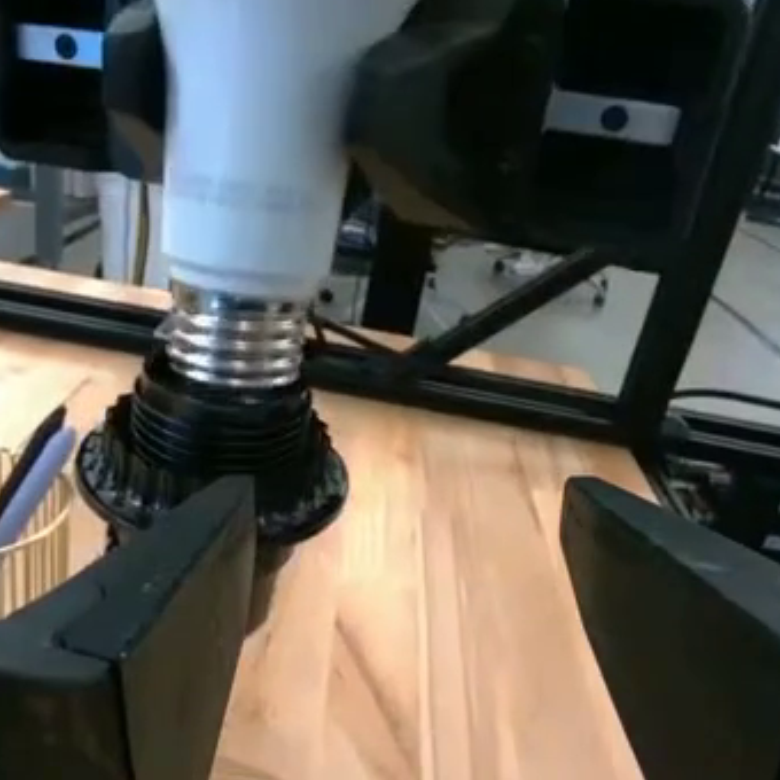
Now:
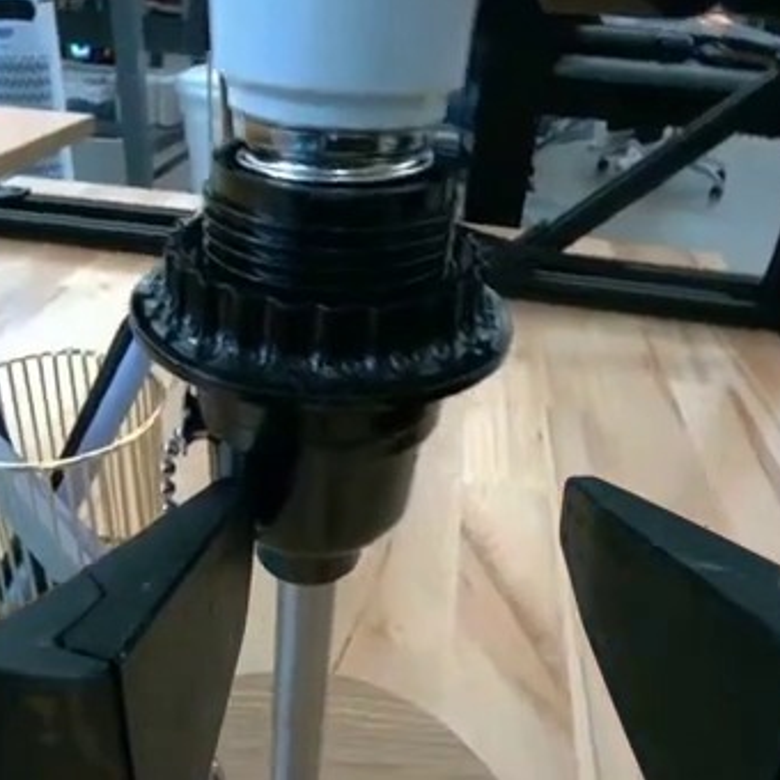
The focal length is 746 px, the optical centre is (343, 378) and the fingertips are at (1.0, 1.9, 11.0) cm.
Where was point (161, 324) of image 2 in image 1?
[93, 475]
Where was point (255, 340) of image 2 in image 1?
[154, 496]
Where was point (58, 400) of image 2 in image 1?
out of view
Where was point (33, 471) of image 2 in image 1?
out of view
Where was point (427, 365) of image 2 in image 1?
[295, 516]
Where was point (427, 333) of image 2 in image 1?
[292, 493]
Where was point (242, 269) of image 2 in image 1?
[157, 448]
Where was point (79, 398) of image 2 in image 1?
out of view
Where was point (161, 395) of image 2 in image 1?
[70, 496]
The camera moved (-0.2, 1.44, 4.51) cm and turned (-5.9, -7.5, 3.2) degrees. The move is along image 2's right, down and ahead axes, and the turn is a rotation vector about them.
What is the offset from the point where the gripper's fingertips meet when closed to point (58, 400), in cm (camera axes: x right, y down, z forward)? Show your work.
Same point in image 1: out of view, so can't triangulate
Depth ~ 28.7 cm
Right of the camera = (x - centre x) * depth / focal length = (58 - 343) * 28.7 / 746 = -11.0 cm
Down from the camera = (y - centre y) * depth / focal length = (400 - 378) * 28.7 / 746 = 0.8 cm
Offset = (right, down, depth) - fingertips = (-11.0, 0.8, 28.7) - (1.0, 1.9, 11.0) = (-12.0, -1.1, 17.7) cm
Would the fingertips close on that exact spot? no
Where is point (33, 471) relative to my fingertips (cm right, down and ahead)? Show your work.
Same point in image 1: out of view, so can't triangulate
Depth ~ 23.5 cm
Right of the camera = (x - centre x) * depth / focal length = (33 - 343) * 23.5 / 746 = -9.8 cm
Down from the camera = (y - centre y) * depth / focal length = (471 - 378) * 23.5 / 746 = 2.9 cm
Offset = (right, down, depth) - fingertips = (-9.8, 2.9, 23.5) - (1.0, 1.9, 11.0) = (-10.8, 1.0, 12.5) cm
Would the fingertips close on that exact spot? no
